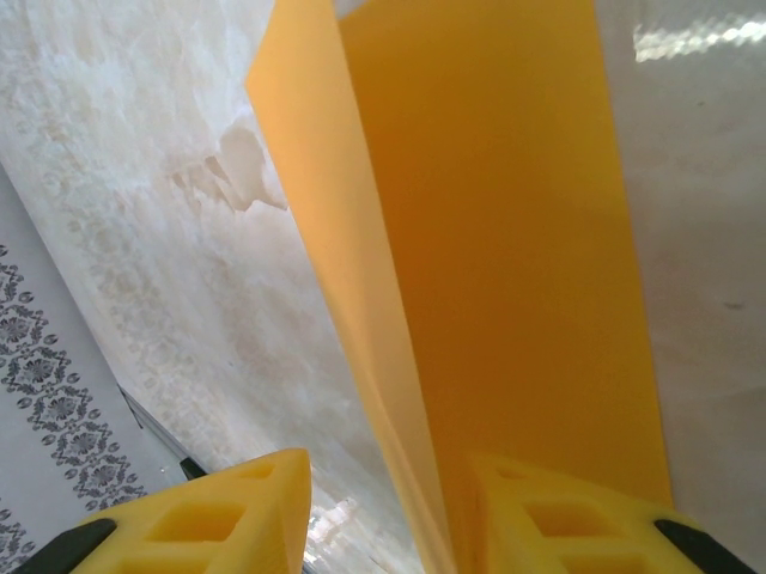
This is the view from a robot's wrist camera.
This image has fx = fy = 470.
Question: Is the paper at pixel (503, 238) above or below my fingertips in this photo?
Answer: Above.

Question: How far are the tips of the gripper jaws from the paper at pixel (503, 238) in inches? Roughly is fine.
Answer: 2 inches.

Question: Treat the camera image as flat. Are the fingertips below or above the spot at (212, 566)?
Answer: Above.

